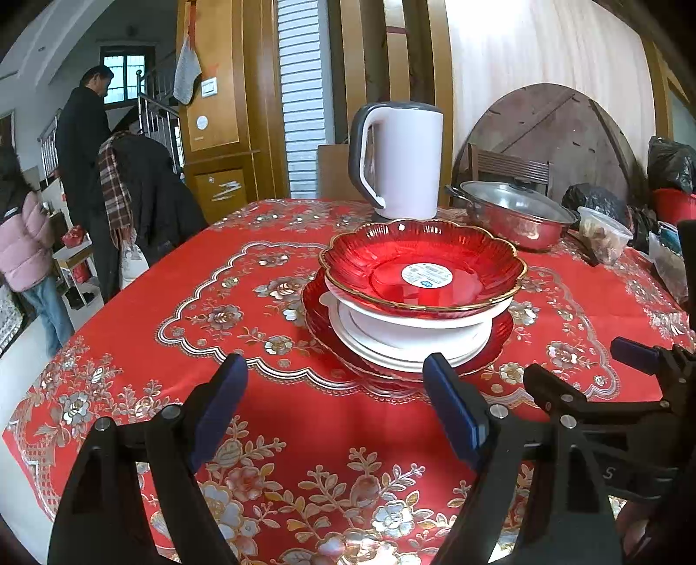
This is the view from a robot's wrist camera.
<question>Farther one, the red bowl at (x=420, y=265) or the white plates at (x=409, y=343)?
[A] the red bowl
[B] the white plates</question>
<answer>A</answer>
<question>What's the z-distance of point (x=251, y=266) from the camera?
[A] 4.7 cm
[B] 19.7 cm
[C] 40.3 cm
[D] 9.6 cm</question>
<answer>C</answer>
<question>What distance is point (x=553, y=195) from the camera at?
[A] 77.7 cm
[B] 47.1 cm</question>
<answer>A</answer>
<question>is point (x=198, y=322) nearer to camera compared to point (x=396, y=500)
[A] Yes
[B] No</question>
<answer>B</answer>
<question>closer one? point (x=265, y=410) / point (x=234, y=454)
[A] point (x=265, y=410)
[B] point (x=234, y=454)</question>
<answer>B</answer>
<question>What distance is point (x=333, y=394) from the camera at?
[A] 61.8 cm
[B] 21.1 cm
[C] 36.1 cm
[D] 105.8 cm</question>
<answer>B</answer>
